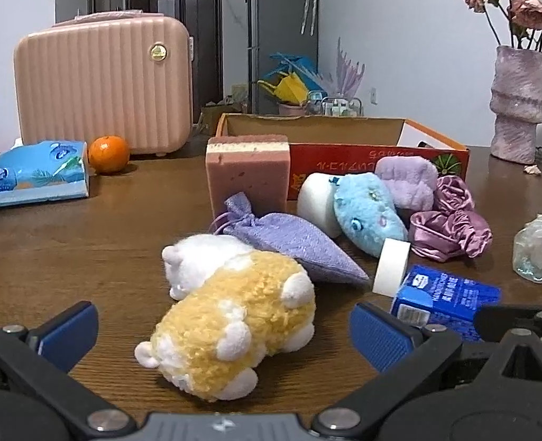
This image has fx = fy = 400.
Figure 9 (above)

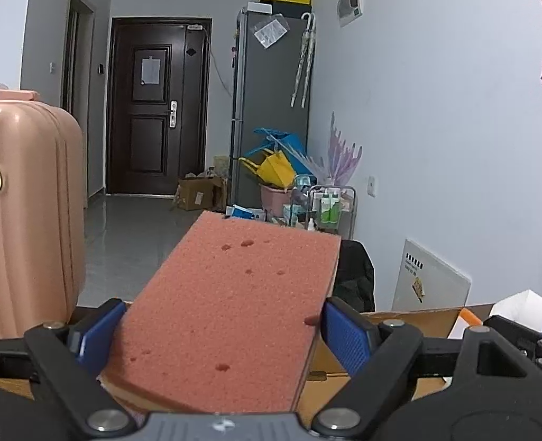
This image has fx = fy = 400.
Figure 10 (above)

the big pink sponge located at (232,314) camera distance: 13.6 cm
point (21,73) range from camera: 200.1 cm
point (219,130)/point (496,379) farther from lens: point (219,130)
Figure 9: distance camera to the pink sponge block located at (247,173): 32.8 cm
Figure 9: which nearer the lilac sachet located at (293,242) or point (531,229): the lilac sachet located at (293,242)
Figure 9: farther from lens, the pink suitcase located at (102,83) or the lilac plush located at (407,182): the pink suitcase
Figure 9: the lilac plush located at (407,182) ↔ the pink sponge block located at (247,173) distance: 16.2 cm
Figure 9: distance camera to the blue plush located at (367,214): 32.5 cm
